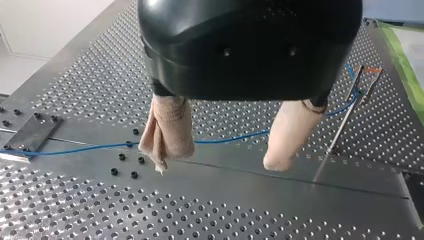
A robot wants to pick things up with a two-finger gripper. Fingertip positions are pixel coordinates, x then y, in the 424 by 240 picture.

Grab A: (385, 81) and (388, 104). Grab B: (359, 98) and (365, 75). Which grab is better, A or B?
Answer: B

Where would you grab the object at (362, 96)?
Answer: [[352, 76], [377, 97]]

